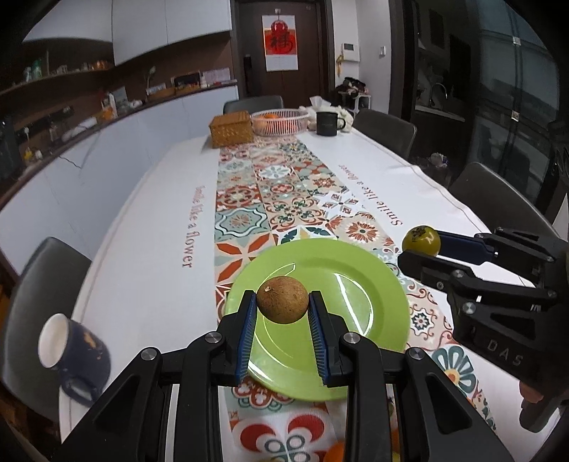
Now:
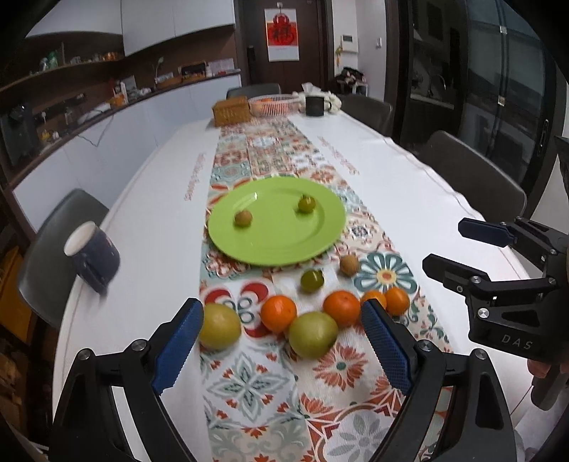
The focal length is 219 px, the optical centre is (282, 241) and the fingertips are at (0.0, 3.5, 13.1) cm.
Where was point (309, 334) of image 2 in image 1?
out of view
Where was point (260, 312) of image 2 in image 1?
[321, 455]
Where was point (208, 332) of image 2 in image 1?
out of view
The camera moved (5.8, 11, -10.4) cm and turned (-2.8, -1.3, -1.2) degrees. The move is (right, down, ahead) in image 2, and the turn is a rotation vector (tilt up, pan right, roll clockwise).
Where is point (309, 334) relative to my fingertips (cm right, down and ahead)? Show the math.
In image 1: out of view, so can't triangulate
Estimated depth ~ 18.1 cm
Right of the camera ~ 2.4 cm
Down from the camera ~ 8.2 cm
From the fingertips = (right, down, depth) - fingertips = (2.4, 8.2, 18.1) - (0.0, 3.5, 13.1) = (2.4, 4.7, 5.0) cm
If I closed now, would that point be between the fingertips? no
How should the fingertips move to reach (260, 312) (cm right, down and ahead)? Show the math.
In image 1: (321, 455)
Lens distortion: too large to triangulate
Estimated depth ~ 21.7 cm
Right of the camera ~ -2.2 cm
Down from the camera ~ 7.4 cm
From the fingertips = (right, down, depth) - fingertips = (-2.2, 7.4, 21.7) - (0.0, 3.5, 13.1) = (-2.2, 3.9, 8.6) cm
If I closed now, would that point be between the fingertips? no
